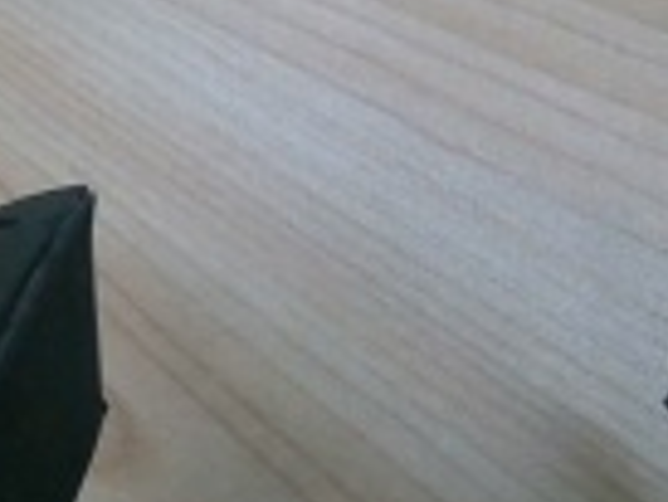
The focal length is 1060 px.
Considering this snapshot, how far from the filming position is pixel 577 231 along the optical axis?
135mm

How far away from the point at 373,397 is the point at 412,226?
2.3cm

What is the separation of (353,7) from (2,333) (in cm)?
9.2

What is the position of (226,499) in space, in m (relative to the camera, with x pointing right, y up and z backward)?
(-0.012, -0.028, -0.122)

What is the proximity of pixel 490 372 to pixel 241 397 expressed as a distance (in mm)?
30

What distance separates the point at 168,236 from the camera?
13.7cm

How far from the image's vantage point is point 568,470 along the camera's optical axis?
122mm

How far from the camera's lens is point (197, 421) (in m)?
0.13

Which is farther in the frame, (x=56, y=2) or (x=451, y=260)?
(x=56, y=2)

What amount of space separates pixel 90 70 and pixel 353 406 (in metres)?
0.06

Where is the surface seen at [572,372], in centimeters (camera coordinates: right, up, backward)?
(2.8, -1.4, -12.7)

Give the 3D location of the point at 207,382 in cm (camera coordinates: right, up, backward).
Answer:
(-1.5, -1.6, -12.8)

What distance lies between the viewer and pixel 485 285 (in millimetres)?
132

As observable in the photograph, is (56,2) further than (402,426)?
Yes

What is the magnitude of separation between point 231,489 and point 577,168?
6.0 centimetres

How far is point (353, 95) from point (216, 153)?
0.067 feet

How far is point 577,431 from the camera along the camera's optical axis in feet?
0.41

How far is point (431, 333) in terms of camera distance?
0.425 feet

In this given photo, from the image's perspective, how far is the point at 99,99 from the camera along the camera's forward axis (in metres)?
0.15

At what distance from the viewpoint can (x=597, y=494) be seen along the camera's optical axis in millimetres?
121
